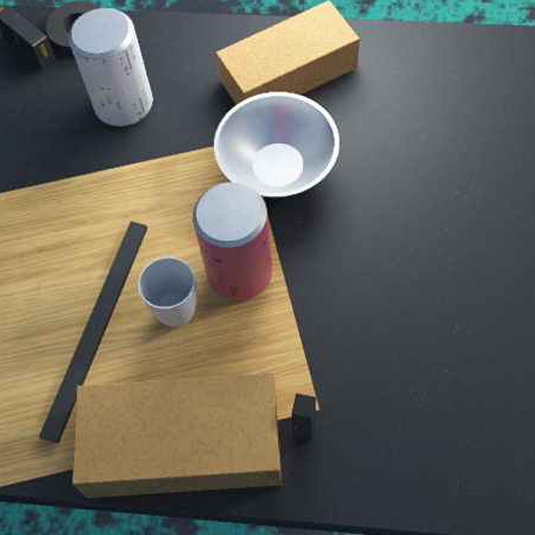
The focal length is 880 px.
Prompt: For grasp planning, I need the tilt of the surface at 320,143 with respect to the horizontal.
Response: 49 deg.

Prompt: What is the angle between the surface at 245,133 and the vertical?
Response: 43 deg.

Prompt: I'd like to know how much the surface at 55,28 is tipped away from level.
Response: 1 deg.

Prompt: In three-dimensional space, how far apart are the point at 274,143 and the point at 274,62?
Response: 9 cm.

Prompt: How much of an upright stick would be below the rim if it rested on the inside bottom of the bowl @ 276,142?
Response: 4 cm.

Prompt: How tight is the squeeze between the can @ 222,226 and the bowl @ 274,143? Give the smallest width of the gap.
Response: 3 cm.

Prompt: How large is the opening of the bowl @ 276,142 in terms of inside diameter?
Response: 12 cm.

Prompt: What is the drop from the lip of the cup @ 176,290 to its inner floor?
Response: 6 cm.

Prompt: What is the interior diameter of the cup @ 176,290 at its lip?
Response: 5 cm.

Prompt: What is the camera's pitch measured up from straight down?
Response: 26 deg.

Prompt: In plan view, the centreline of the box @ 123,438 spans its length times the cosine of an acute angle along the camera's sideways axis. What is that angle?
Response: 3 deg.

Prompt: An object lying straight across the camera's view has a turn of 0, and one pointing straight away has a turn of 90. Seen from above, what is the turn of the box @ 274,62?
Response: 29 deg.

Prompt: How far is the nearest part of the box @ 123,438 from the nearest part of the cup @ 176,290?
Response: 6 cm.

